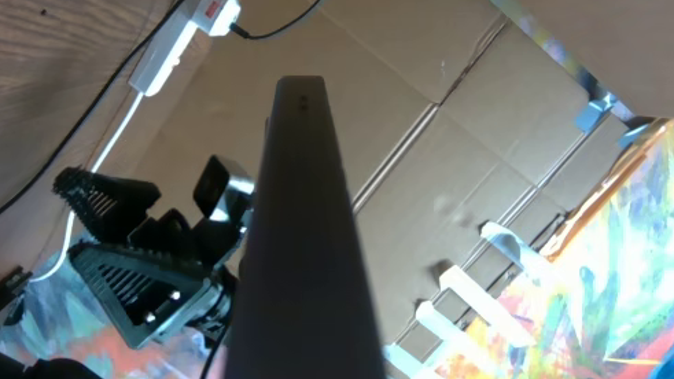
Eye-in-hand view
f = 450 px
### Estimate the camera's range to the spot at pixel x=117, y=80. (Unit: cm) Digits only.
46

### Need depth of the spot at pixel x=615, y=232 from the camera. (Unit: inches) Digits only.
43

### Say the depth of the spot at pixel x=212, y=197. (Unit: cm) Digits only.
34

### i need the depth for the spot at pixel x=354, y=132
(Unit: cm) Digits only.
96

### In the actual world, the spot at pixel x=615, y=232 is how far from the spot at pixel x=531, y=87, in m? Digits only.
0.43

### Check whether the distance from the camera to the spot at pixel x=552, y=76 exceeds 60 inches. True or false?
False

